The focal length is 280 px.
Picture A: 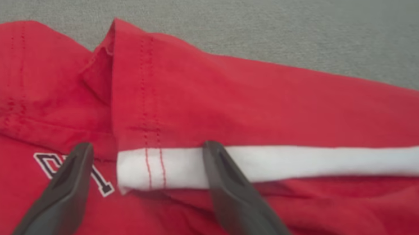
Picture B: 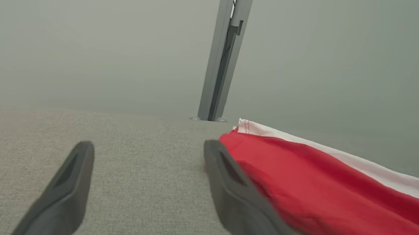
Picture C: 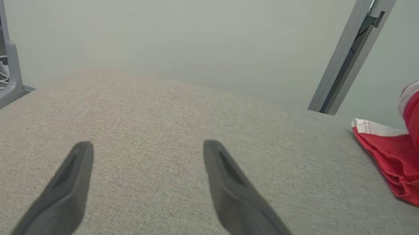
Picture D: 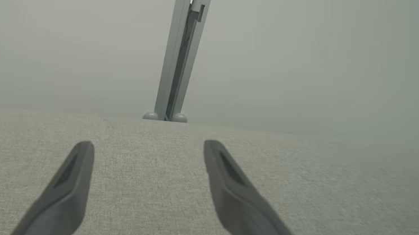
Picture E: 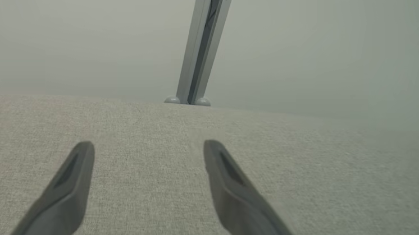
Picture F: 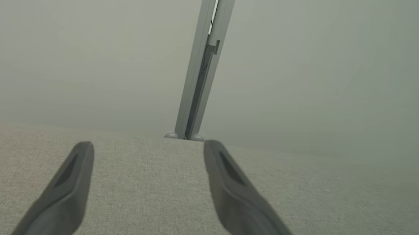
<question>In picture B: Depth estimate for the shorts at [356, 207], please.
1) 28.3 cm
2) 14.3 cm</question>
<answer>1)</answer>
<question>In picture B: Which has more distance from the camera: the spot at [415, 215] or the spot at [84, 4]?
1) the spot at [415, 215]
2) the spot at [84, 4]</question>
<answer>2)</answer>
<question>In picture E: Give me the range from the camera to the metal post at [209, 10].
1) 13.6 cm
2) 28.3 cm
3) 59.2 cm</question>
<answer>3)</answer>
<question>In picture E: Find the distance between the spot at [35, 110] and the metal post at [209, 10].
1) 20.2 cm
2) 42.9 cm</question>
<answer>2)</answer>
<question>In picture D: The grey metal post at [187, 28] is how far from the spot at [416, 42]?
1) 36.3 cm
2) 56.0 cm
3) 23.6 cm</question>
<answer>2)</answer>
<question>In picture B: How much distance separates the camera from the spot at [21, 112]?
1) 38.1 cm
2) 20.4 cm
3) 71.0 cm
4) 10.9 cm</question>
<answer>1)</answer>
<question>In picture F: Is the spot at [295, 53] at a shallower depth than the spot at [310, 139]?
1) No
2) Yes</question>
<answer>2)</answer>
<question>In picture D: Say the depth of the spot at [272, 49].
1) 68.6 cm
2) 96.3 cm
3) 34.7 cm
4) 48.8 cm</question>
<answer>1)</answer>
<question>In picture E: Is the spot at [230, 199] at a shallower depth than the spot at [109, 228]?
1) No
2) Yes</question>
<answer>2)</answer>
